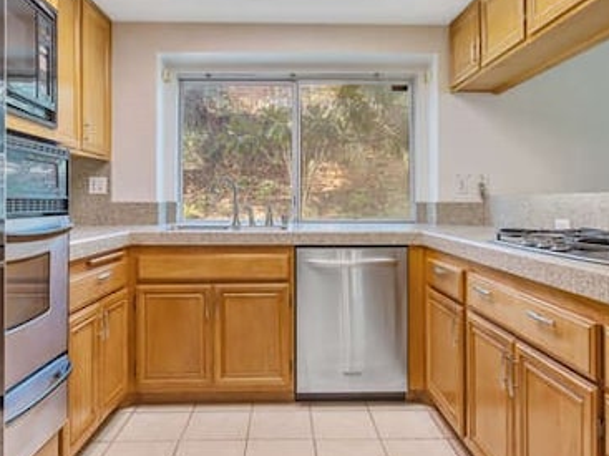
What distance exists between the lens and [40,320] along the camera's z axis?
1.64 metres

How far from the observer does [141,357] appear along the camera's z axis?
269cm

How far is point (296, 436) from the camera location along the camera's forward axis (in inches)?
93.3

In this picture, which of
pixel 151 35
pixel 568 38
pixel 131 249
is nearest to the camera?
pixel 568 38

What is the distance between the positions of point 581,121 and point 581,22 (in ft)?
3.68

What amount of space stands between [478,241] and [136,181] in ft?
6.75

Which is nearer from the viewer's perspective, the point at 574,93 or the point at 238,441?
the point at 238,441

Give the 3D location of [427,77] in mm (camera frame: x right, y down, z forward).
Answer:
(773, -957, 3377)

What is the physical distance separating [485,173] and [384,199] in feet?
2.11

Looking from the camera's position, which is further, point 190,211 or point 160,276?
point 190,211

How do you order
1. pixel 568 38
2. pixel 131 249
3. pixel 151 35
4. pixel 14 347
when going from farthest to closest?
pixel 151 35
pixel 131 249
pixel 568 38
pixel 14 347

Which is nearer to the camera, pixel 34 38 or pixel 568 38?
pixel 34 38

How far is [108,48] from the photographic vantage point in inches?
122

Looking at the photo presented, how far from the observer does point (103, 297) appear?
91.5 inches

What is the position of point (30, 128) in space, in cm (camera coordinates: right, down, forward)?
(-83, -30, 160)

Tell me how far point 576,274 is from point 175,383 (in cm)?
203

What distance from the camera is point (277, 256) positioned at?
272cm

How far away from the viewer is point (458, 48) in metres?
3.05

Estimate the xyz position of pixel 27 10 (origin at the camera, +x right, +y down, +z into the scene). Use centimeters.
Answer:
(-82, -64, 155)

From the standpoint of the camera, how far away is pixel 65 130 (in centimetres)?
253

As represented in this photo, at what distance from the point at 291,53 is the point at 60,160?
5.93 feet

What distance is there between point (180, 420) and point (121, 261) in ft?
2.58

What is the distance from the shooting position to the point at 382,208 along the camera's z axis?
3.51 m
